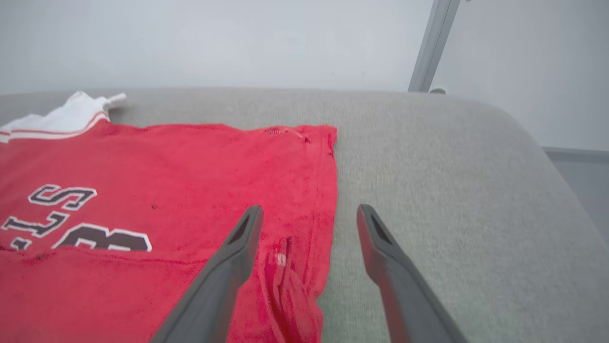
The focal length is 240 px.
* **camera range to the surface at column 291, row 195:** 20 cm
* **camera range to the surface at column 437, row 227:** 18 cm
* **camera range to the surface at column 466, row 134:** 25 cm
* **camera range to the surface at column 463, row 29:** 44 cm
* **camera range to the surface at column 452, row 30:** 44 cm
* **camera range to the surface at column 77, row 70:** 54 cm
